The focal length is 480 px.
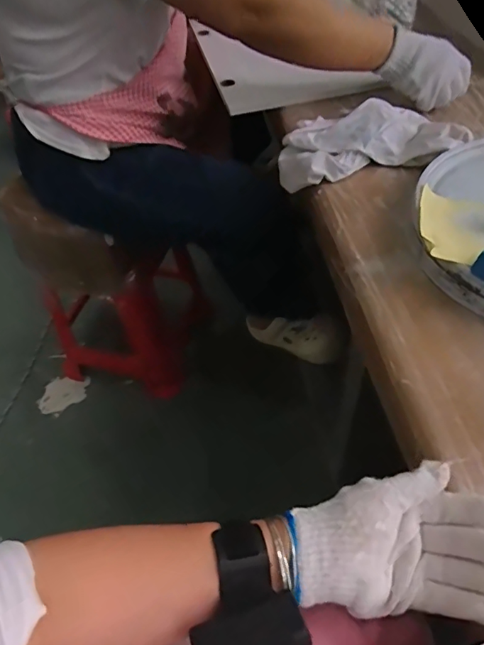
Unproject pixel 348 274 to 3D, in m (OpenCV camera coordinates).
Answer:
(0.119, -0.054, 0.534)

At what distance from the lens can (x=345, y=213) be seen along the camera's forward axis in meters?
0.586

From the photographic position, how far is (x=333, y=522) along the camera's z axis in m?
0.339

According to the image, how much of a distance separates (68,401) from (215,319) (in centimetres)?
47.4

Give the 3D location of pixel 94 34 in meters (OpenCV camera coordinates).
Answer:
(-0.213, -0.414, 0.687)

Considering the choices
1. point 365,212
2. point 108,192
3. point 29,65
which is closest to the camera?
point 365,212

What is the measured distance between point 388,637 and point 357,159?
1.725 ft

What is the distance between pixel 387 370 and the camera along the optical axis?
1.476ft

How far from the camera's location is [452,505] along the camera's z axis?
357mm

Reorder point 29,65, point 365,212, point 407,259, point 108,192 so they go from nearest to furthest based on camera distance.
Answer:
point 407,259
point 365,212
point 29,65
point 108,192

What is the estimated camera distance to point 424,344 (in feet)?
1.502

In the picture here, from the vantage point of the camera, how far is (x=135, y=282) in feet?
3.458

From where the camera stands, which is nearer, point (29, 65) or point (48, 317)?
point (29, 65)

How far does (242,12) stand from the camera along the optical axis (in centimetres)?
61.5

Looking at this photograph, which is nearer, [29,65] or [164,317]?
[29,65]

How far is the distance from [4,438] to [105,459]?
10.99 inches

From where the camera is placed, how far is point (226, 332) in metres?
1.369

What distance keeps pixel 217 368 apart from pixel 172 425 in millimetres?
214

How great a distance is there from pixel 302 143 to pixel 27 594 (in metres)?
0.581

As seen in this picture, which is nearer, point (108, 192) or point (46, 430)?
point (108, 192)

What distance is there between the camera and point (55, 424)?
1341mm

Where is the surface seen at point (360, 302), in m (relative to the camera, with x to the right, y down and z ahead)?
(0.126, -0.021, 0.505)

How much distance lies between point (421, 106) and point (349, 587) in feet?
2.101
